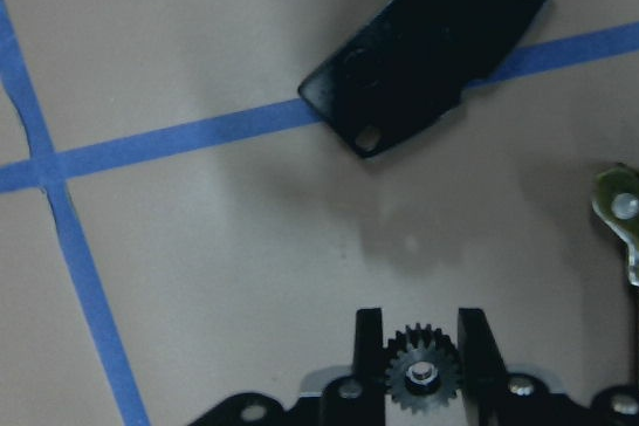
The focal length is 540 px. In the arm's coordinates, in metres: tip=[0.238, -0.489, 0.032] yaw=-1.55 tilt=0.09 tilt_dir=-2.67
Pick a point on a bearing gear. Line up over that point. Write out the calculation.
Bearing gear: at (421, 375)
Spot straight below the gripper: (419, 341)
Error right in the picture ≈ 0.000 m
Error up in the picture ≈ -0.006 m
Picture right, in the arm's axes = (cos(yaw), sin(yaw)) = (cos(-1.55), sin(-1.55)) = (0.021, -1.000)
Picture up, in the arm's axes = (-sin(yaw), cos(yaw)) = (1.000, 0.021)
Move = error right × picture right + error up × picture up = 0.000 × (0.021, -1.000) + (-0.006) × (1.000, 0.021) = (-0.006, 0.000) m
New position = tip + move = (0.238, -0.489) + (-0.006, 0.000) = (0.232, -0.489) m
Distance to move = √((-0.006)² + 0.000²) = 0.006 m
Lined up before moving (within 0.02 m)? 0.006 < 0.02, so yes
